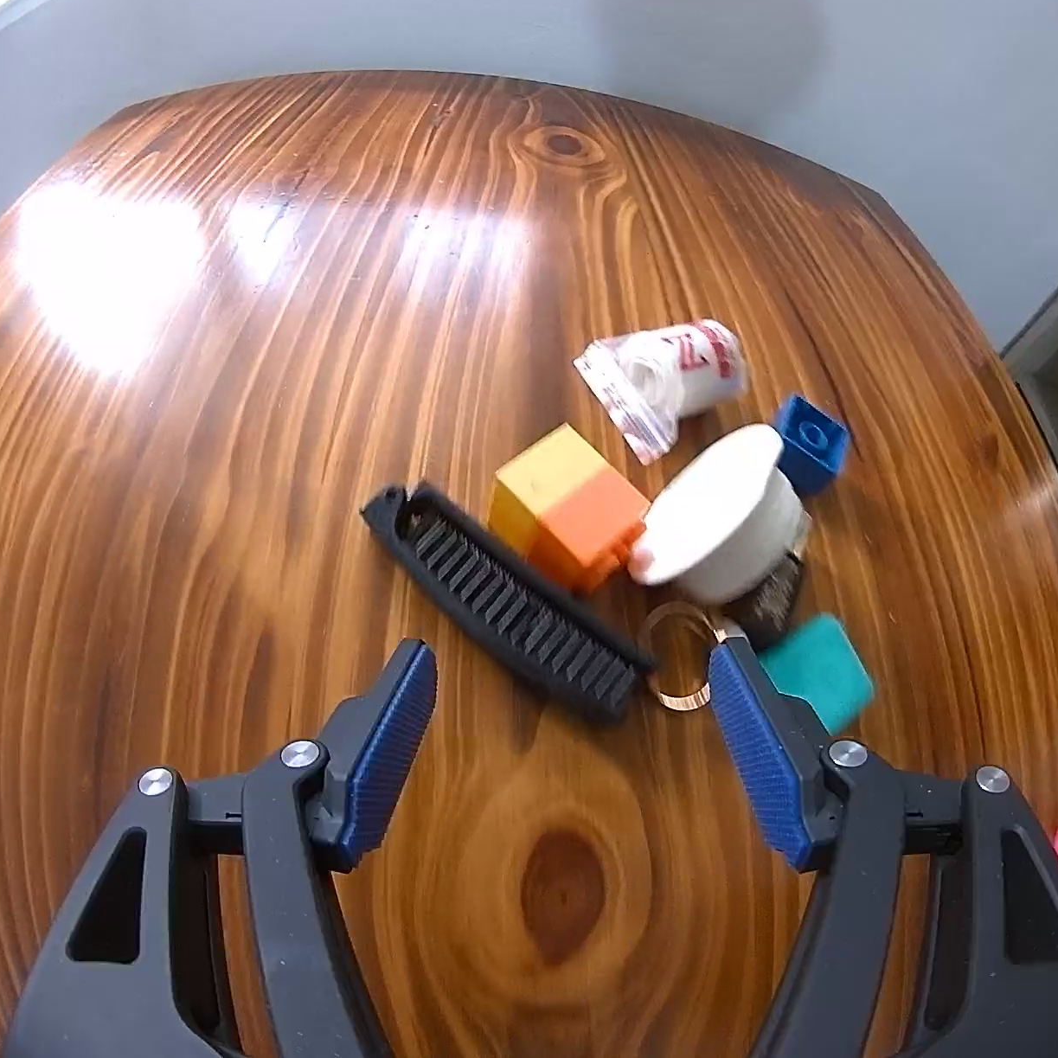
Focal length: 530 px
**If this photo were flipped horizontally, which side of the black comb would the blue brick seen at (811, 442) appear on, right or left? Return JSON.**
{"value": "left"}

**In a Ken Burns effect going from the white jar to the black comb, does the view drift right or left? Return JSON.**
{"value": "left"}

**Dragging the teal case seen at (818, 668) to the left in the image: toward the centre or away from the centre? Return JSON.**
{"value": "toward the centre"}

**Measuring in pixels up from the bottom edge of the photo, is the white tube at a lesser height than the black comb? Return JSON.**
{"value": "no"}

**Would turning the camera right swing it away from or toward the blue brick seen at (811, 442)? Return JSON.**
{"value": "toward"}

